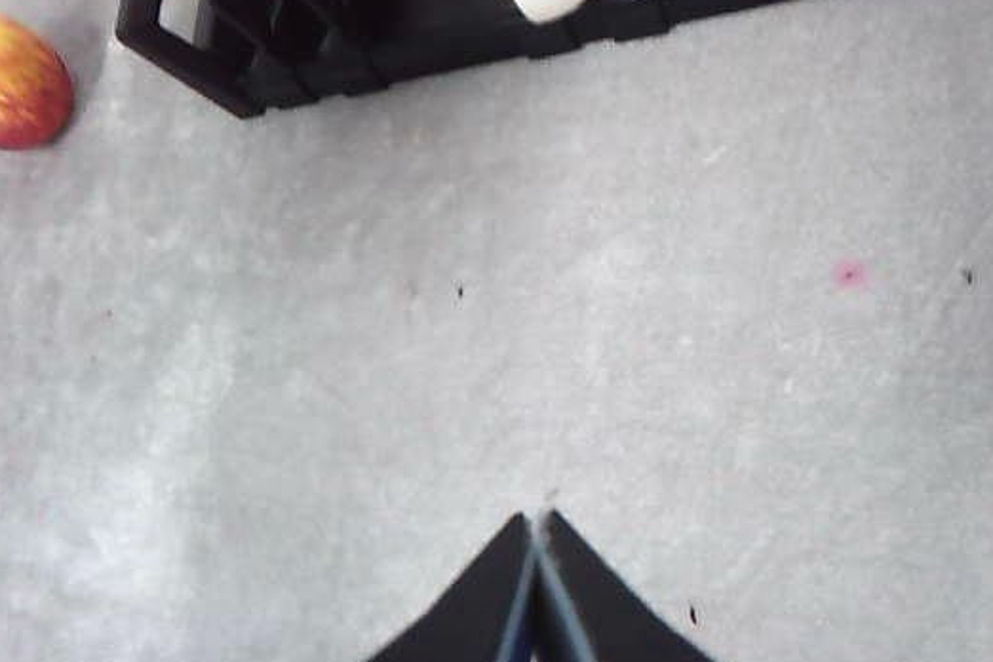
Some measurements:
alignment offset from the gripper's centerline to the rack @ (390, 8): Left by 0.072m, up by 0.084m
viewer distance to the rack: 0.419m
